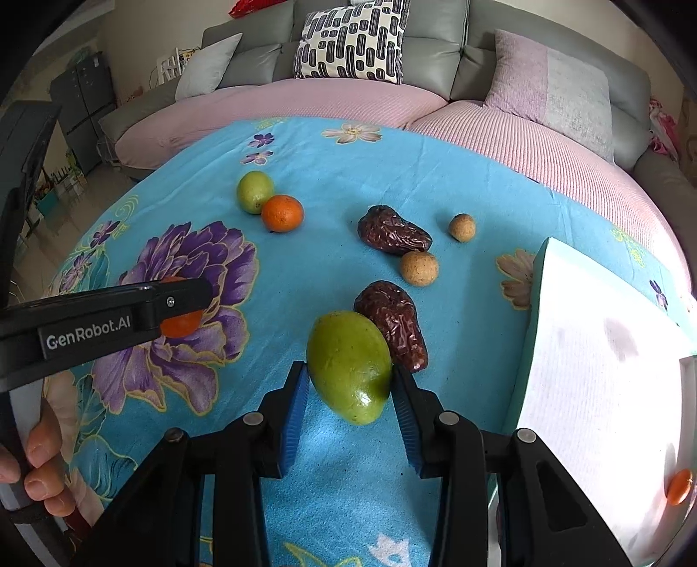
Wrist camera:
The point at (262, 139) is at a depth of 13.2 inches.
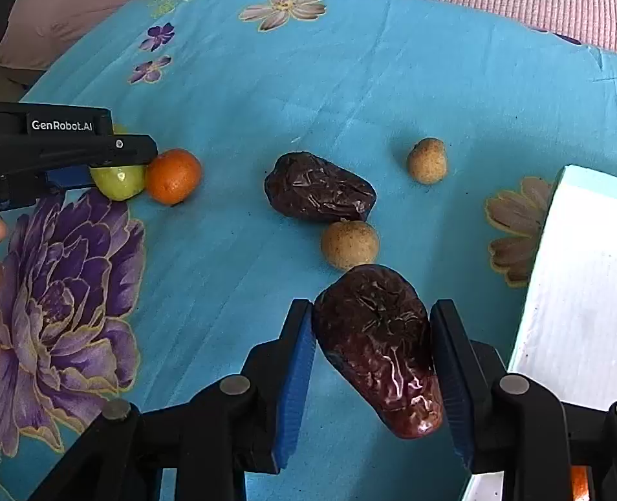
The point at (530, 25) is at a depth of 10.3 inches.
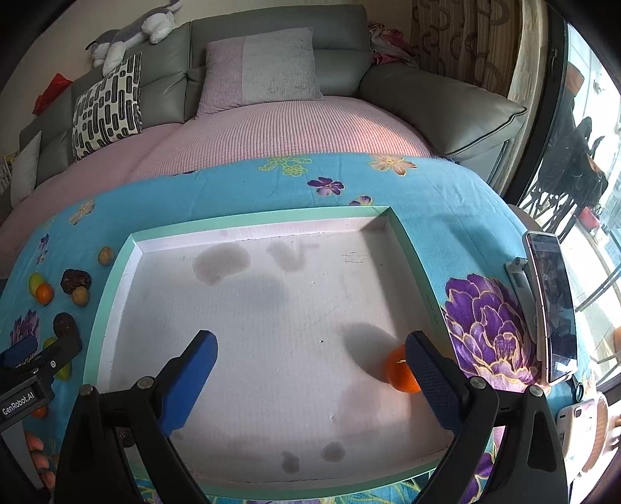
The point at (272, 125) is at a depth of 17.4 inches.
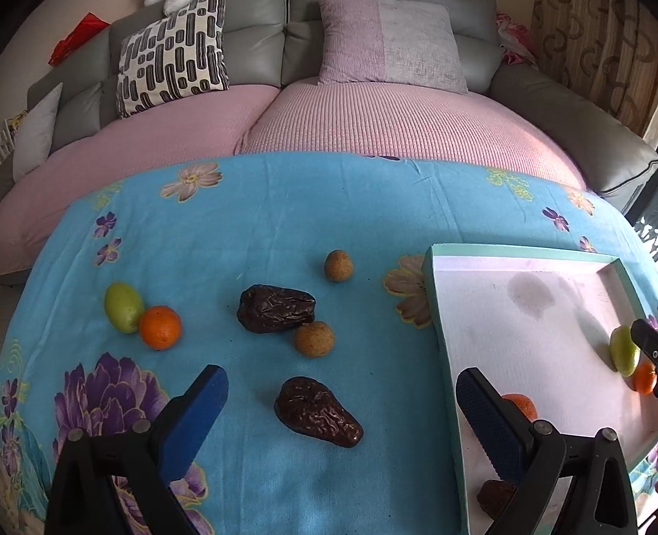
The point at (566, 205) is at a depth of 11.7 inches.
